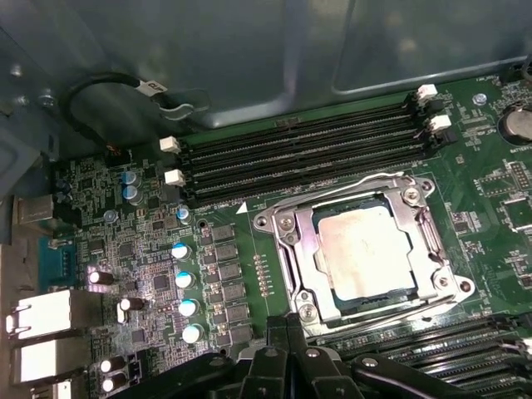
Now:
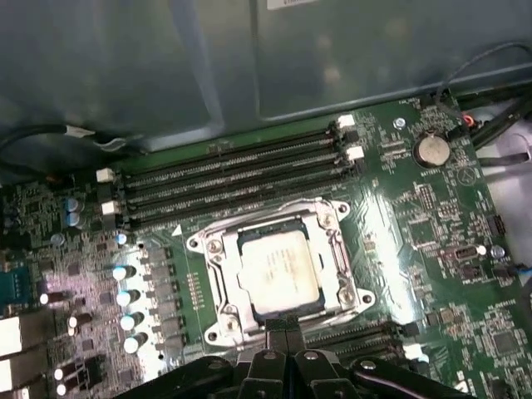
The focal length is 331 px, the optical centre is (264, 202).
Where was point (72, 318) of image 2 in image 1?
[124, 301]
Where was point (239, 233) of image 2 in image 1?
[314, 209]
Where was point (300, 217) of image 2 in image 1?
[381, 192]
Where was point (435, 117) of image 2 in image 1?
[518, 94]
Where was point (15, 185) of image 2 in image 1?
[69, 161]
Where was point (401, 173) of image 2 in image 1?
[487, 149]
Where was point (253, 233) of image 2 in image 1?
[327, 211]
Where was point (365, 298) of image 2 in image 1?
[462, 285]
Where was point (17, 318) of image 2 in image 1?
[67, 292]
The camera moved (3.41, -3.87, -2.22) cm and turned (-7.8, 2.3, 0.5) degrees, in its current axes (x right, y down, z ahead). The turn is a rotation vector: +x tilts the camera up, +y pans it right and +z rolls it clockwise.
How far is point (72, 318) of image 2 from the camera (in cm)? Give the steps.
Match in image 1: (124, 301)
Lens distortion: small
With the camera's turn undone = (124, 301) rotated by (7.8, -2.3, -0.5) degrees = (113, 256)
Shift in y = 256 - 318 = -62 px
Pixels from centre = 256 - 202 = 54 px
Depth = (focal length × move down - pixels from centre × move ahead) / shift = (331 × (-3.87) - 54 × (-2.22)) / (-62) = (-1280.97 - (-119.88)) / (-62) = -1161.09 / (-62) = 18.7 cm
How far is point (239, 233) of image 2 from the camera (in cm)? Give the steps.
Match in image 1: (314, 209)
Lens distortion: small
With the camera's turn undone = (314, 209) rotated by (7.8, -2.3, -0.5) degrees = (301, 163)
Shift in y = 163 - 233 = -70 px
Pixels from centre = 163 - 202 = -39 px
Depth = (focal length × move down - pixels from centre × move ahead) / shift = (331 × (-3.87) - (-39) × (-2.22)) / (-70) = (-1280.97 - 86.58) / (-70) = -1367.55 / (-70) = 19.5 cm
